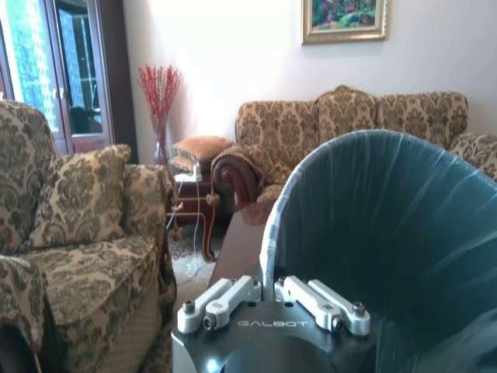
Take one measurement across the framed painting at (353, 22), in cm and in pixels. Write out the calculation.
Real span ~ 79.9 cm
Endpoints: (302, 22), (386, 22)
Span in the image = 386 - 302 = 84 px
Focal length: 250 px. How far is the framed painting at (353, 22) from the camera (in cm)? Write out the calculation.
Depth = focal length * real span / span in the image = 250 * 79.9 / 84 = 237.8 cm
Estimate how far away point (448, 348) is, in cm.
23.7
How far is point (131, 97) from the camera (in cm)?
265.6
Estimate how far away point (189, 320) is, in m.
0.124
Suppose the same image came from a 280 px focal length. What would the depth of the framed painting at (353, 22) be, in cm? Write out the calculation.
Depth = focal length * real span / span in the image = 280 * 79.9 / 84 = 266.3 cm
